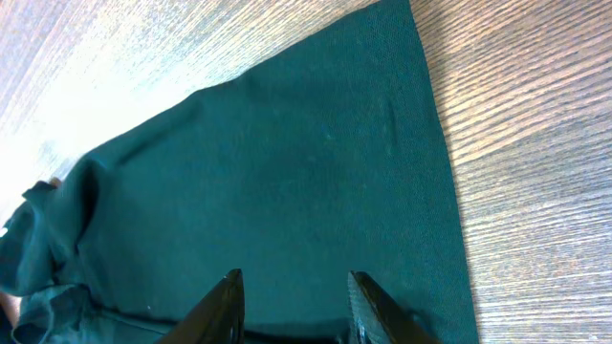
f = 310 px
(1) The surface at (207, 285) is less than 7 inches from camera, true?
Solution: No.
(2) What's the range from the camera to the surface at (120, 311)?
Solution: In camera coordinates, the surface at (120, 311) has a depth of 13 inches.
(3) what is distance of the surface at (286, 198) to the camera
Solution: The depth of the surface at (286, 198) is 8 inches.
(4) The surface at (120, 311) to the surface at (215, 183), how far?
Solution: The straight-line distance between the surface at (120, 311) and the surface at (215, 183) is 8 inches.
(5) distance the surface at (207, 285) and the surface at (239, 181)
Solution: A straight line from the surface at (207, 285) to the surface at (239, 181) would be 4 inches long.
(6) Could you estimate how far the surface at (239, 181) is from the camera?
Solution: The estimated depth of the surface at (239, 181) from the camera is 9 inches.
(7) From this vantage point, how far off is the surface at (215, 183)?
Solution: Along the camera's viewing axis, the surface at (215, 183) is 9 inches out.
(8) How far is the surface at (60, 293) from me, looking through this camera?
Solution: In this image, the depth of the surface at (60, 293) is roughly 14 inches.
